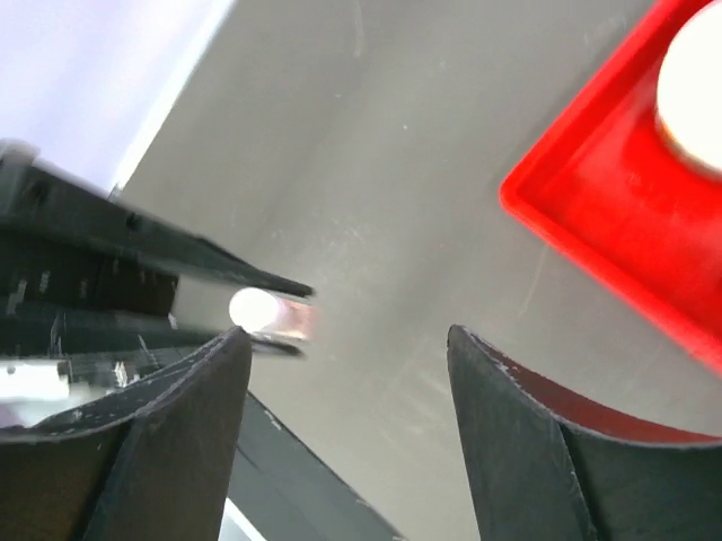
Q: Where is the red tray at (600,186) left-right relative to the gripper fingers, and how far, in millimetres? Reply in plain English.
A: To be in line with the red tray at (600,186), the fingertips should slide 247 mm to the right.
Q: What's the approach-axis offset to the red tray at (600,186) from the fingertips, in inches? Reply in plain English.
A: Measured along the approach axis, the fingertips are short of the red tray at (600,186) by 10.7 in.
